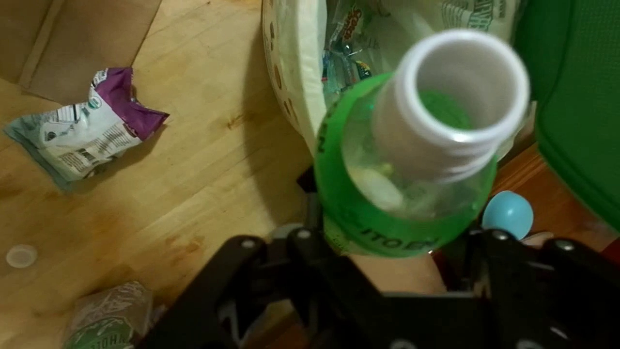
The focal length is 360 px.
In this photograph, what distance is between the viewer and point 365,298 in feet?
0.280

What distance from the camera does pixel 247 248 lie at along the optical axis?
114mm

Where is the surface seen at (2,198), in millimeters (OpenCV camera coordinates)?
(-341, 24, 390)

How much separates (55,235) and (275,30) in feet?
1.180

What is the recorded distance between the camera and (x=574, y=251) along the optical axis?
11.3 centimetres

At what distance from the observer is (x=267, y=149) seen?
487mm

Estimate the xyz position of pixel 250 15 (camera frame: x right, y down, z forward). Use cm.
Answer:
(-7.4, -19.0, 42.1)

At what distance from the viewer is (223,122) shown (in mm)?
453

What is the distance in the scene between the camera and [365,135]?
106mm

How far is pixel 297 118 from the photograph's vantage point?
30.6cm

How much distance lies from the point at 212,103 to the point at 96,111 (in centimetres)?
13.1

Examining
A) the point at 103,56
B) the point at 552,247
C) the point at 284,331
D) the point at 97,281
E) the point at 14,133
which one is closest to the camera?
the point at 552,247

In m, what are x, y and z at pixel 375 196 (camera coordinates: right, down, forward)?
(0.019, 0.006, 0.108)

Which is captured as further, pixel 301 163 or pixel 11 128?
pixel 301 163

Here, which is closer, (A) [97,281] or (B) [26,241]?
(B) [26,241]

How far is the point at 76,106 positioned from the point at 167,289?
0.272 meters

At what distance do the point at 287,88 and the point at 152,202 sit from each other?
271 millimetres

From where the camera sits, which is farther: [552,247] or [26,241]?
[26,241]

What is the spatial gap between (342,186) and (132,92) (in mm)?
371

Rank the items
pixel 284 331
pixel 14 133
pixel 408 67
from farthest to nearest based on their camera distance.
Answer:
1. pixel 284 331
2. pixel 14 133
3. pixel 408 67

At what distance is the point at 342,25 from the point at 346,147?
1.097 feet

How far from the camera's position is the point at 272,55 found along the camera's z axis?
0.348 meters

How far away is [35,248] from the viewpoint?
42.0cm
